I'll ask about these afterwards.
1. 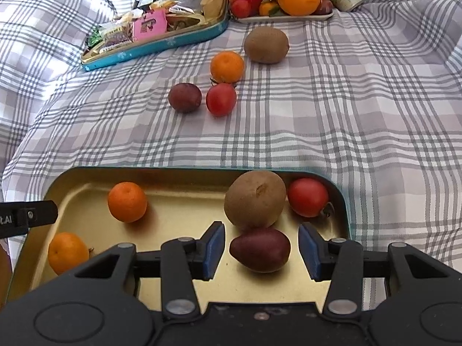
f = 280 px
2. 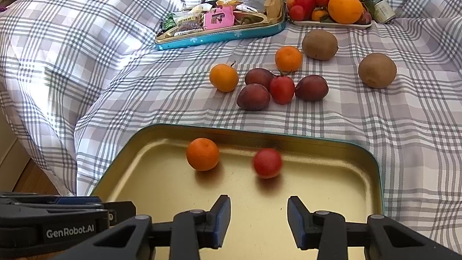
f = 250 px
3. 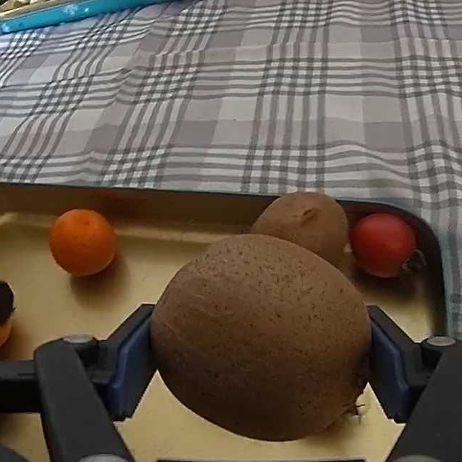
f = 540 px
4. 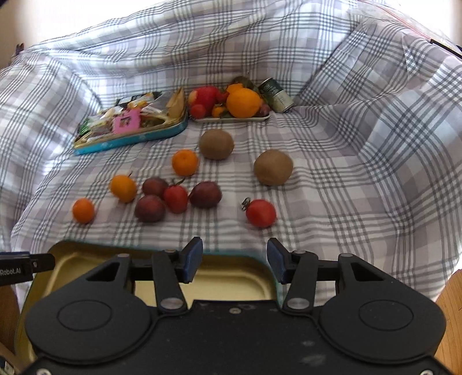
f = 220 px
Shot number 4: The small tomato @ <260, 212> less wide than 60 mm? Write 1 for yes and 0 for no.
1
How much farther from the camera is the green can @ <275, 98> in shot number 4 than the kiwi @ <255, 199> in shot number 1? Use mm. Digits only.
304
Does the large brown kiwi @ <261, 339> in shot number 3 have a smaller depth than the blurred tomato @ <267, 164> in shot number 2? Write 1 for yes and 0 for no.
1
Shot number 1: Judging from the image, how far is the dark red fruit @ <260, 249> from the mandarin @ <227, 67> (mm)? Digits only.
223
